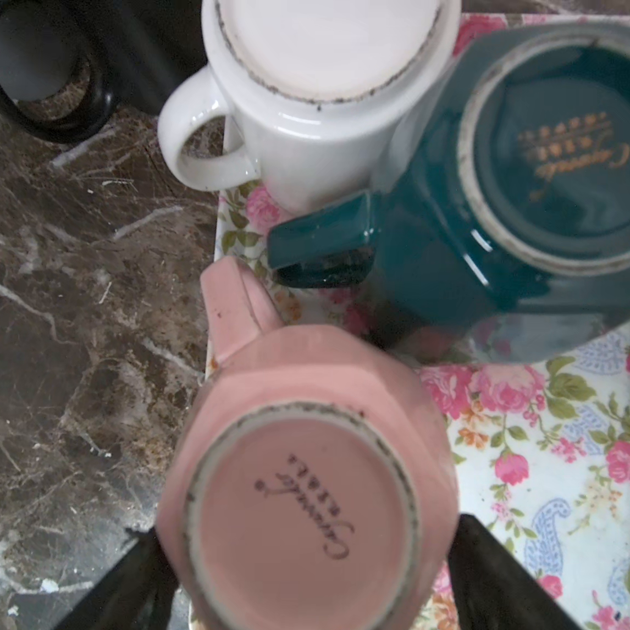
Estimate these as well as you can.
- If sunlight bounced off a mirror at the pink mug at (x=306, y=523) and landed on the dark teal mug at (x=504, y=250), which way in the frame would the reflected light travel, right or left?
- Right
- Reading the scene left to right like a line of text, which comes first, the pink mug at (x=306, y=523) or the dark teal mug at (x=504, y=250)?
- The pink mug
- Scanning the photo from top to bottom, which of the dark teal mug at (x=504, y=250) or the pink mug at (x=306, y=523) would you reach last?
- The pink mug
- In a left-right mirrored copy of this photo, which side shows the floral tray at (x=563, y=431), right or left?
- Left
